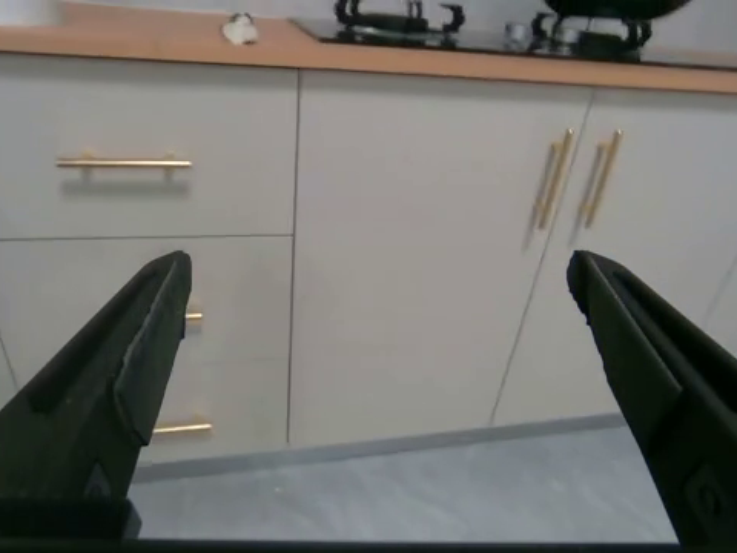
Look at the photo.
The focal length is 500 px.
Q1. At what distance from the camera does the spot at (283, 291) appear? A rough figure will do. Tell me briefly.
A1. Along the camera's viewing axis, the spot at (283, 291) is 0.77 metres out.

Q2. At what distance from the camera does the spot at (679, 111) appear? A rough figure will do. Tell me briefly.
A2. Along the camera's viewing axis, the spot at (679, 111) is 0.76 metres out.

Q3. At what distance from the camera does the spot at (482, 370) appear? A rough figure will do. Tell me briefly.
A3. Along the camera's viewing axis, the spot at (482, 370) is 1.00 metres out.

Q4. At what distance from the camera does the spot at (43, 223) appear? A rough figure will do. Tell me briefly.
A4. Along the camera's viewing axis, the spot at (43, 223) is 0.61 metres out.

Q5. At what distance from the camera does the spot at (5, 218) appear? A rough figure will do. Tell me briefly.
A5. Along the camera's viewing axis, the spot at (5, 218) is 0.59 metres out.

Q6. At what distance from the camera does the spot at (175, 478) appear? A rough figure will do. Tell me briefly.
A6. Along the camera's viewing axis, the spot at (175, 478) is 0.97 metres out.

